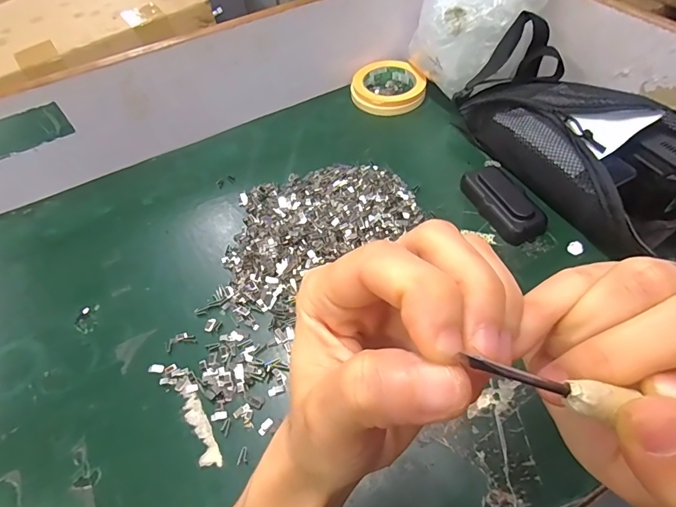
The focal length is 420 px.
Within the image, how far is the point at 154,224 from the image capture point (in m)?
0.51

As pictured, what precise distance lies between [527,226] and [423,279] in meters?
0.38

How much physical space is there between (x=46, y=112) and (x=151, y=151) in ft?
0.40

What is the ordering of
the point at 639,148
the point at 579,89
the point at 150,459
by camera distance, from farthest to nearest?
the point at 579,89
the point at 639,148
the point at 150,459

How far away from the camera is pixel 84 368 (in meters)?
0.39

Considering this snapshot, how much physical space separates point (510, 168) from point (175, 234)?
1.334 feet

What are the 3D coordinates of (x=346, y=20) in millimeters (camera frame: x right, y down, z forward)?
(12, -324, 581)

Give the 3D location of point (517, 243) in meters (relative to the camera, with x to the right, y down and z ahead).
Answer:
(0.191, -0.011, 0.442)

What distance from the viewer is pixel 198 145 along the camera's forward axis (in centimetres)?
58.5

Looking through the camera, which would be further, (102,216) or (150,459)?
(102,216)

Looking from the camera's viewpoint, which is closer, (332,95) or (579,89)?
(579,89)

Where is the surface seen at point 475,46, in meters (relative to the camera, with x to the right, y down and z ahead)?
(0.171, -0.256, 0.517)

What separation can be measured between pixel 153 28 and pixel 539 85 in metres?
0.57

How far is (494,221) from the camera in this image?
1.487ft

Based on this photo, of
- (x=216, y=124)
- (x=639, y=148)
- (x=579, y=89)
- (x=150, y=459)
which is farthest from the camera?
(x=216, y=124)

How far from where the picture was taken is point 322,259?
0.43m

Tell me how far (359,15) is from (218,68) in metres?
0.21

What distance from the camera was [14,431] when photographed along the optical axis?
36.1 centimetres

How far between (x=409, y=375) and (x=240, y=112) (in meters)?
0.57

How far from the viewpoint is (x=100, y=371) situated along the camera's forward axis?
1.287 ft

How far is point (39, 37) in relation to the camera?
625 mm

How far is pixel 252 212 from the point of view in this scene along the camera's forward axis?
495 mm

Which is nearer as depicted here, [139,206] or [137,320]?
[137,320]
